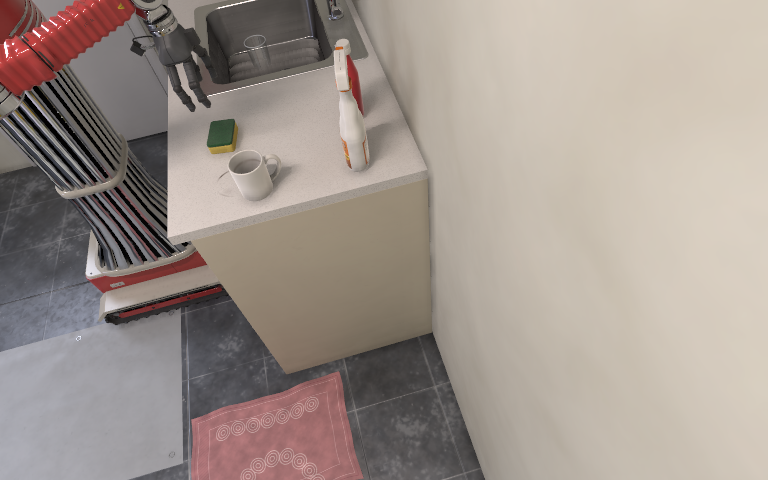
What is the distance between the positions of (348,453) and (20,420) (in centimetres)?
126.5

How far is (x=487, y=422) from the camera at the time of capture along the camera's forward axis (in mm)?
1273

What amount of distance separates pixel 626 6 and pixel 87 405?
2.14 meters

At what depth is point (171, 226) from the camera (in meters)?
1.12

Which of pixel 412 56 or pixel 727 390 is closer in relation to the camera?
pixel 727 390

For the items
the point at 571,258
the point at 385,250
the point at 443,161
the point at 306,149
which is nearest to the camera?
the point at 571,258

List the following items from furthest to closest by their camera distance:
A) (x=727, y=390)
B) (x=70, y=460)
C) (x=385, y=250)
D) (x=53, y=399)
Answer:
(x=53, y=399) > (x=70, y=460) > (x=385, y=250) > (x=727, y=390)

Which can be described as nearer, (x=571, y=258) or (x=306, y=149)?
(x=571, y=258)

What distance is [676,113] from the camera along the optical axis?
323 millimetres

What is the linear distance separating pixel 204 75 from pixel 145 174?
0.56 meters

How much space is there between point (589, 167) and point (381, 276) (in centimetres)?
105.8

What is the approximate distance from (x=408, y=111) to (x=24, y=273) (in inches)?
81.53

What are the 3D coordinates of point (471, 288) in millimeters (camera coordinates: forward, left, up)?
(1044, -188, -104)

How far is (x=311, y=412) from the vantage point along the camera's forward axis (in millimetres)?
1751

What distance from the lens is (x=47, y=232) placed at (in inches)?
93.80

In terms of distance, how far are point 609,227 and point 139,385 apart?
1.92 m

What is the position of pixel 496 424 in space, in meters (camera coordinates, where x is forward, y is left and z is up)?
(1.167, -0.270, -0.443)

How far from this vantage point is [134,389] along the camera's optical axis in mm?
1865

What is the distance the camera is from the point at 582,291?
1.736 ft

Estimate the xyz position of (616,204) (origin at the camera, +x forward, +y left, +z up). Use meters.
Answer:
(0.421, -0.201, 0.031)

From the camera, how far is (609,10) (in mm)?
362

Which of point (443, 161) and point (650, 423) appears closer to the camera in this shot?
point (650, 423)

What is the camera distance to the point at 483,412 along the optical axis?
129.1 centimetres
